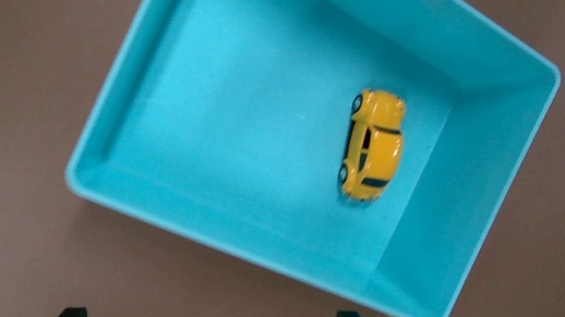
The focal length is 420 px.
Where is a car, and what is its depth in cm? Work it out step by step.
Position in the image: (373, 146)
Edge pixels: (363, 200), (386, 92)
Apparent span = √((386 - 363)² + (200 - 92)²) = 110 px
Real span ≈ 10.6 cm
Distance from the camera = focal length · real span / apparent span = 420 · 10.6 / 110 = 40.5 cm
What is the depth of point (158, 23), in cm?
34.1
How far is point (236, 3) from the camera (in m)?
0.375
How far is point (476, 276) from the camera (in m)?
0.479
